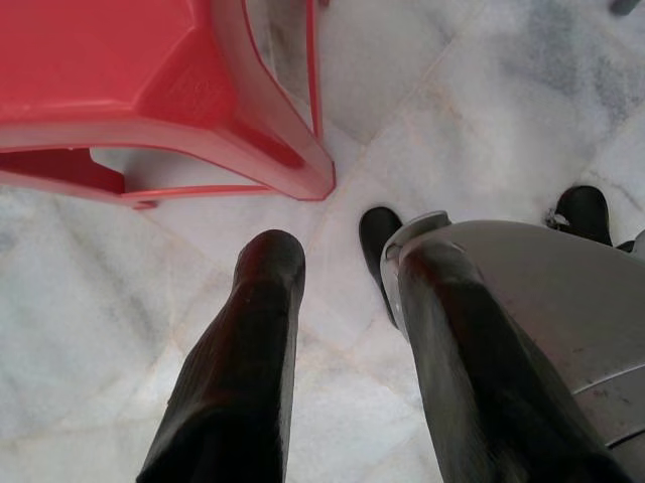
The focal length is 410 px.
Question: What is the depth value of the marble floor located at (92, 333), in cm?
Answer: 68.2 centimeters

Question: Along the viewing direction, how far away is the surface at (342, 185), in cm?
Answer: 62.5 centimeters

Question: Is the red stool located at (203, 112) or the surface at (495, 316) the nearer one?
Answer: the surface at (495, 316)

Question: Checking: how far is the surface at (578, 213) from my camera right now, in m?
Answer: 0.585 meters

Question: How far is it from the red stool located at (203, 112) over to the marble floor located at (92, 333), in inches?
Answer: 24.1 inches

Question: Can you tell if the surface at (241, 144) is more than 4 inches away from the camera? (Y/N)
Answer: Y

